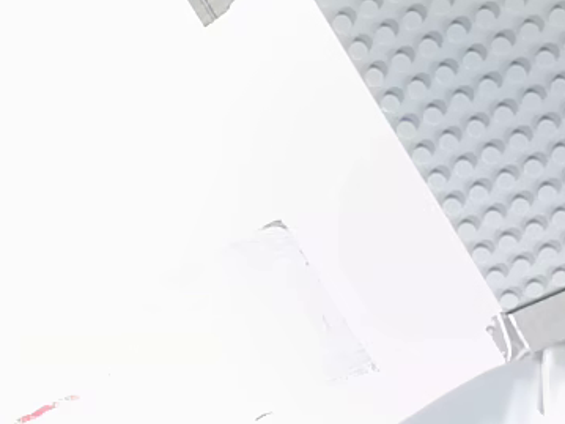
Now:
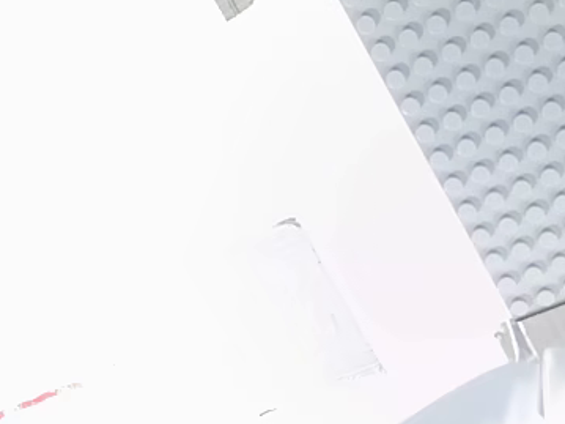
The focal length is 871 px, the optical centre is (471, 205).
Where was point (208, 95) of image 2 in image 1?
[190, 101]
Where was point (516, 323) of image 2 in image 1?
[507, 316]
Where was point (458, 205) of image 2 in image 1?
[443, 200]
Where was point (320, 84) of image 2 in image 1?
[299, 85]
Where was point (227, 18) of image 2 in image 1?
[205, 23]
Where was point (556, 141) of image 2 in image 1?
[537, 131]
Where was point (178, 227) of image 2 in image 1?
[166, 235]
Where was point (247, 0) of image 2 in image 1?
[224, 5]
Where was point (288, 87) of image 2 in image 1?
[268, 90]
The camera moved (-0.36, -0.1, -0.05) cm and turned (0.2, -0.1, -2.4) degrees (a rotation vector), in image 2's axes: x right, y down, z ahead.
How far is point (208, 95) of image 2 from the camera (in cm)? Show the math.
Same point in image 1: (190, 101)
Lens distortion: too large to triangulate
Estimated depth ≈ 22.8 cm
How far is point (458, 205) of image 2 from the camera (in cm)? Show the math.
Same point in image 1: (443, 200)
Lens distortion: small
Without the rotation = (443, 200) rotated by (-0.2, 0.1, 2.4) degrees = (445, 202)
Shift in x = 445 − 458 = -13 px
Pixels from centre = 445 − 471 = -26 px
Depth = (focal length × move right − pixels from centre × move ahead) / shift = (871 × (-0.36) − (-26) × (-0.05)) / (-13) = (-313.56 − 1.3) / (-13) = -314.86 / (-13) = 24.2 cm
